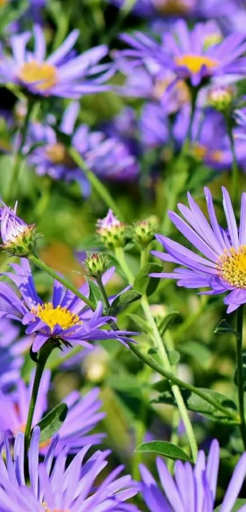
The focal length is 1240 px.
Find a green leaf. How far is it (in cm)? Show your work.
Location: (202, 404)
Edges: (154, 399), (235, 411)
Span in the image = √((235 − 154)² + (411 − 399)²) = 82 px
Physical span ≈ 2.6 cm
Distance = focal length × physical span / span in the image = 1240 × 2.6 / 82 = 39.3 cm
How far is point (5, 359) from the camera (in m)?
0.49
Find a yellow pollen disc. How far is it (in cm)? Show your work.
Location: (55, 316)
Edges: (32, 309), (81, 323)
Span in the image = √((81 − 32)² + (323 − 309)²) = 51 px
Physical span ≈ 1.5 cm
Distance = focal length × physical span / span in the image = 1240 × 1.5 / 51 = 36.5 cm
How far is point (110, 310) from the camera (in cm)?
35.3
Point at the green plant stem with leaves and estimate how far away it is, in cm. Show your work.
Location: (161, 353)
Edges: (119, 247), (196, 457)
Span in the image = √((196 − 119)² + (457 − 247)²) = 224 px
Physical span ≈ 6.7 cm
Distance = focal length × physical span / span in the image = 1240 × 6.7 / 224 = 37.1 cm
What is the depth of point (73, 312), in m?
0.38
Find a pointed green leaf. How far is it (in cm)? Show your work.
Location: (163, 450)
Edges: (138, 444), (189, 457)
Span in the image = √((189 − 138)² + (457 − 444)²) = 53 px
Physical span ≈ 1.5 cm
Distance = focal length × physical span / span in the image = 1240 × 1.5 / 53 = 35.1 cm
